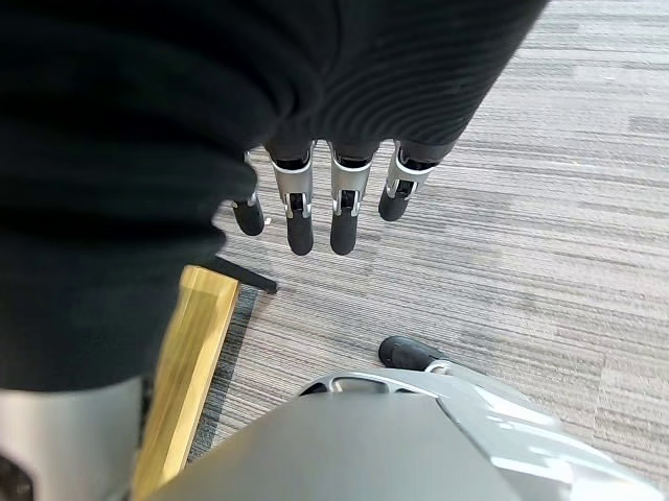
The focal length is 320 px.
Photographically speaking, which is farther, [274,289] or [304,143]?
[274,289]

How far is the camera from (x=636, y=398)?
422mm

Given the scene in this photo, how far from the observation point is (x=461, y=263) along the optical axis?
531 mm

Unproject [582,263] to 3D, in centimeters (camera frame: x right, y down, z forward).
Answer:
(39.1, 0.3, 47.8)

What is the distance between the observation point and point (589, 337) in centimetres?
45.5

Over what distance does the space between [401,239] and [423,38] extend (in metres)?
0.53

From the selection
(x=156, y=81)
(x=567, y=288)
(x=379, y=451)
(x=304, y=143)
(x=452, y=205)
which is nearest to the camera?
(x=156, y=81)

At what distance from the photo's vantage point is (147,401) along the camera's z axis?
67 millimetres

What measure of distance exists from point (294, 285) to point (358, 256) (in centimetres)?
13.6

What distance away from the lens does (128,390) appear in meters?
0.06

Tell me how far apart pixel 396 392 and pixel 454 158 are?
0.57m

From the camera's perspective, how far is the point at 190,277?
553 millimetres

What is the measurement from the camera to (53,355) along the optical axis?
4.9cm

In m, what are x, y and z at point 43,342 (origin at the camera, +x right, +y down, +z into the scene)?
(-0.043, 0.012, 0.048)

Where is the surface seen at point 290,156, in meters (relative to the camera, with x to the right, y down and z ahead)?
(-0.010, -0.031, 0.093)

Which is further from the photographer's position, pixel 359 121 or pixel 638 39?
pixel 638 39

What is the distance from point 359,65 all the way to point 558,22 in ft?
2.58

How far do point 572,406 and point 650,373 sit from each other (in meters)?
0.11

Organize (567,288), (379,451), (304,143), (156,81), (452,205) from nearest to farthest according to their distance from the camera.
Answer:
(156,81)
(379,451)
(304,143)
(567,288)
(452,205)

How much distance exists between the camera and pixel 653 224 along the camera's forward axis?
461mm

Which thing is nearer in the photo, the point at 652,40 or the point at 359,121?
the point at 359,121

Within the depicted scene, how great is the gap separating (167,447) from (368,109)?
1.996ft

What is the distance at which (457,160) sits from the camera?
0.57 meters
